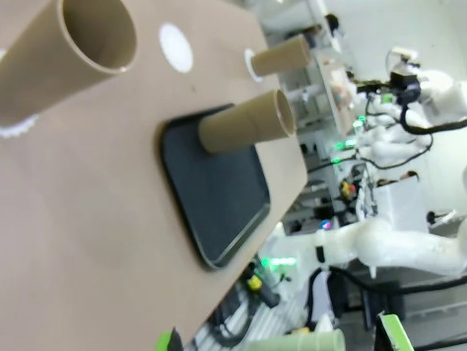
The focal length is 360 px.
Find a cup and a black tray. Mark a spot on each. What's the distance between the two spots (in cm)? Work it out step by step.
Cup: pixel (264, 117), depth ~ 56.2 cm
Black tray: pixel (221, 188), depth ~ 66.0 cm
Gap across the image ~ 13.4 cm
Depth gap = 66.0 - 56.2 = 9.8 cm
Total distance = sqrt(gap across the image**2 + depth gap**2) = sqrt(13.4**2 + 9.8**2) = 16.6 cm
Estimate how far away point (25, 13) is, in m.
0.321
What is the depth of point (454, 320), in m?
3.288
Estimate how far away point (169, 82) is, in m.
0.576
